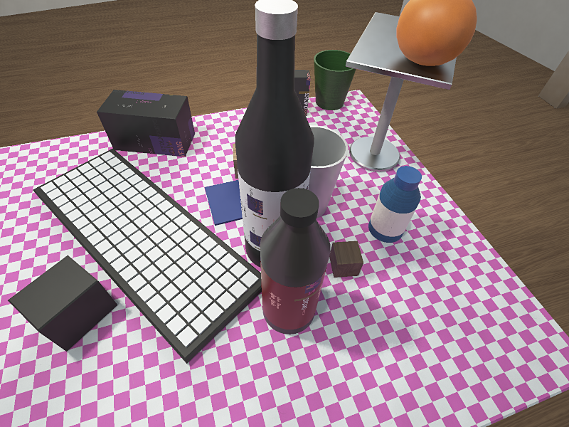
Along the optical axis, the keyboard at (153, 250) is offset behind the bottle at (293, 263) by 16 centimetres.
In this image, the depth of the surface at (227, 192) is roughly 53 centimetres.
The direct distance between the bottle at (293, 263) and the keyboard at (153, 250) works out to 24 centimetres.
